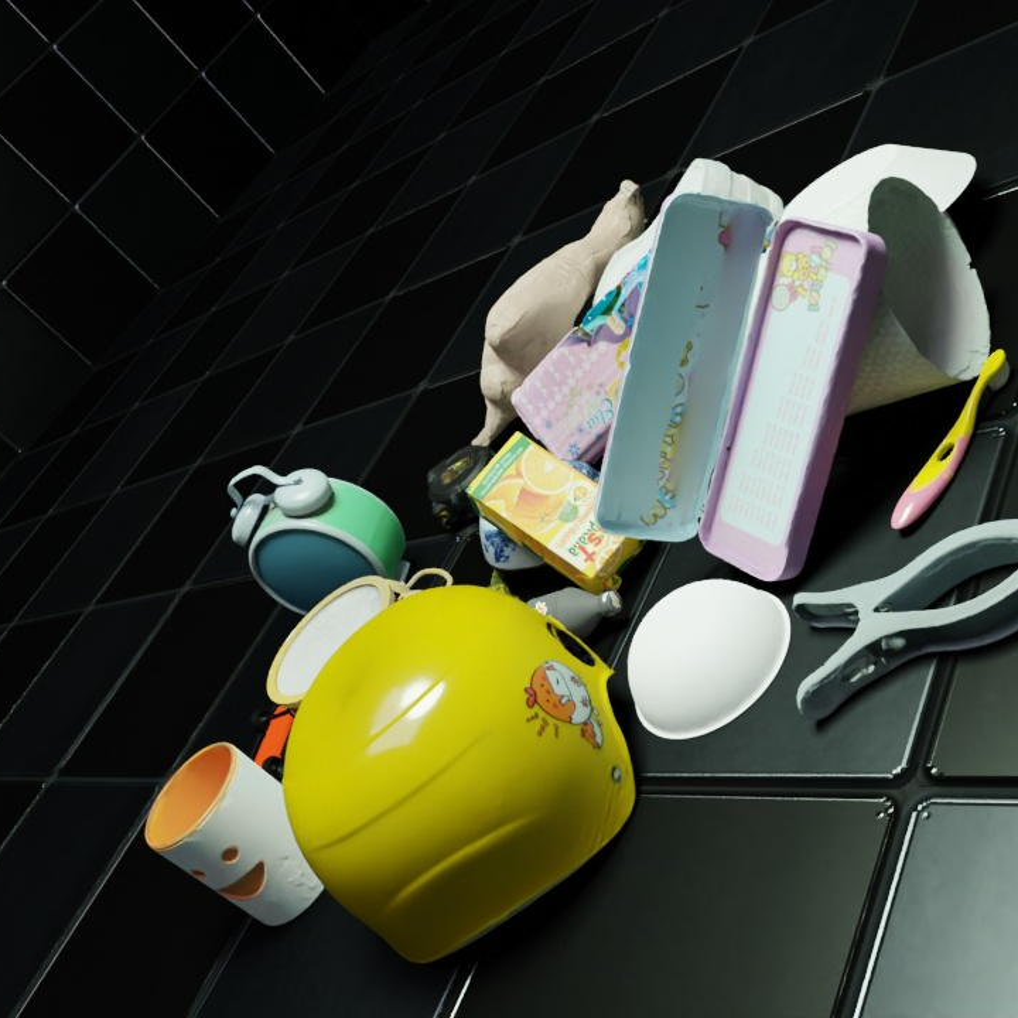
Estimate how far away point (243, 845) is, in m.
0.842
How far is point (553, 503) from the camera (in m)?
0.890
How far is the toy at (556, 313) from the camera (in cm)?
120.7
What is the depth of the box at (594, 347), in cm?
100.3
